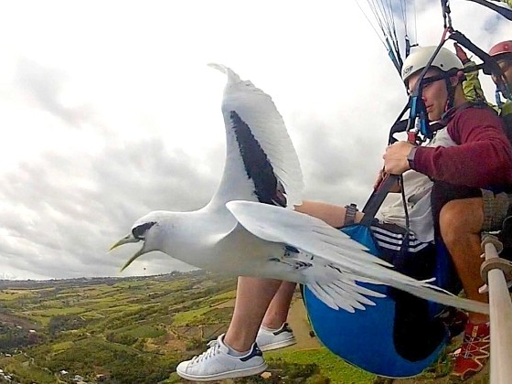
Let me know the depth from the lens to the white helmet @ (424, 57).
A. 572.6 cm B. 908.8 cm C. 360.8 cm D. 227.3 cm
C. 360.8 cm
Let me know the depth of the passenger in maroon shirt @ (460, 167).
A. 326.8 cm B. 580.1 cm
A. 326.8 cm
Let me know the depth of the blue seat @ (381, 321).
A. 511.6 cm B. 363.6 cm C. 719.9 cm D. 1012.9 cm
B. 363.6 cm
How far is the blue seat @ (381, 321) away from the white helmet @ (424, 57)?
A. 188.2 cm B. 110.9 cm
B. 110.9 cm
